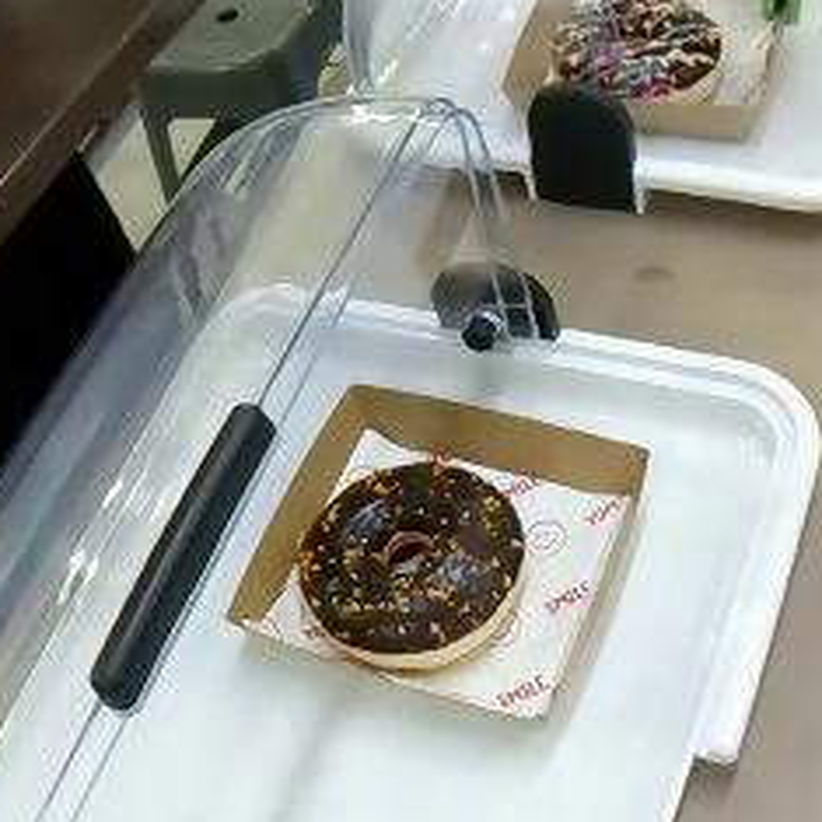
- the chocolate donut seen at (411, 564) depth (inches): 20.2
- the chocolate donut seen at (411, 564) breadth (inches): 3.6
